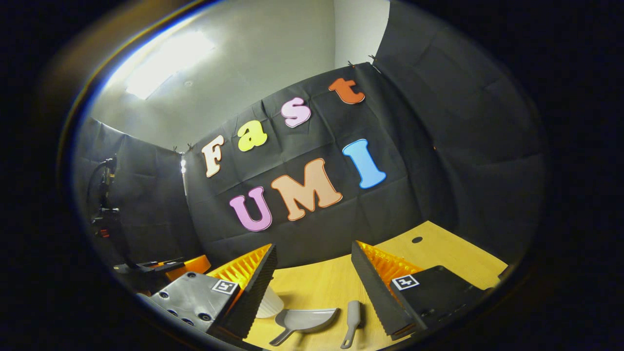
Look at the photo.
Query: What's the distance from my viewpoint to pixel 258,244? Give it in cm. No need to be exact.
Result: About 85 centimeters.
